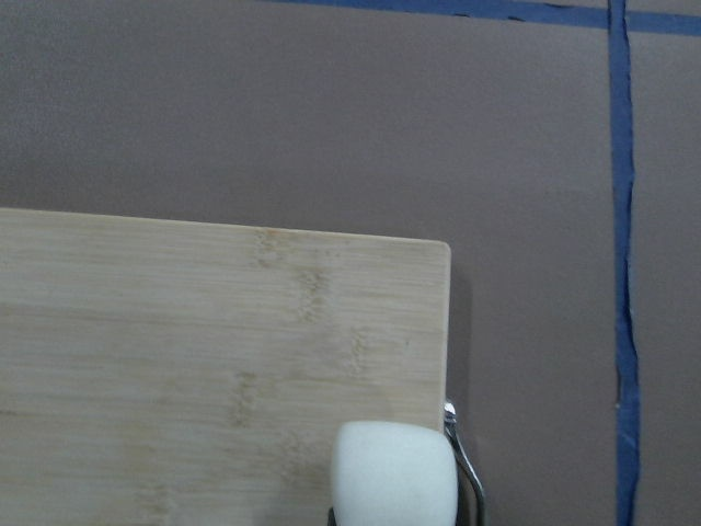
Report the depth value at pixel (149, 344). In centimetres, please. 18.1 centimetres
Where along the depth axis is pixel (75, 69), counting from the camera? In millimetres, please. 212 millimetres
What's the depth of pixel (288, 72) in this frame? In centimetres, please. 21.7 centimetres
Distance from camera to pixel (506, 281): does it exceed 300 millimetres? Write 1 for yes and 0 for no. 0
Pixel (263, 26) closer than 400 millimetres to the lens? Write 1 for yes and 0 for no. 1
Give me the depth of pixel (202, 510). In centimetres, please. 17.4 centimetres
